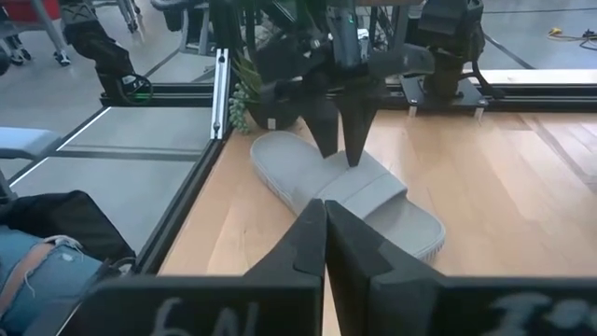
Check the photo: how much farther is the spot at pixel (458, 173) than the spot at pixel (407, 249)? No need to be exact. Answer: The range offset of the spot at pixel (458, 173) beyond the spot at pixel (407, 249) is 0.12 m.
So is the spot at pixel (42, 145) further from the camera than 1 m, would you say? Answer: no
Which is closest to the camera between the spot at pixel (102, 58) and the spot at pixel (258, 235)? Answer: In this photo, of the spot at pixel (102, 58) and the spot at pixel (258, 235), the one closer to the camera is the spot at pixel (258, 235).
